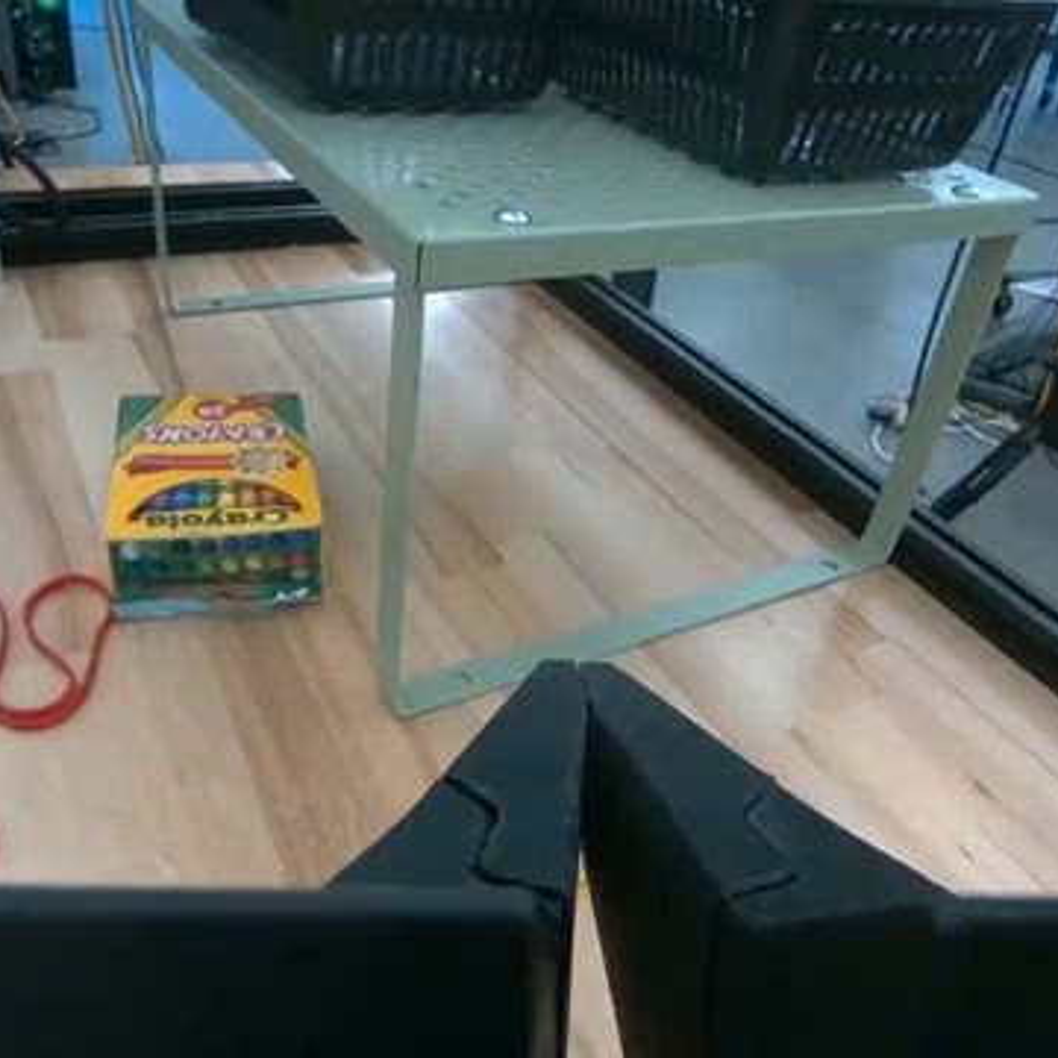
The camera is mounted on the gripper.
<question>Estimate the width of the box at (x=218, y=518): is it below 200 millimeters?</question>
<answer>Yes.</answer>
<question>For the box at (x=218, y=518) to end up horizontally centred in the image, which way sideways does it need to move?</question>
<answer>Right.</answer>
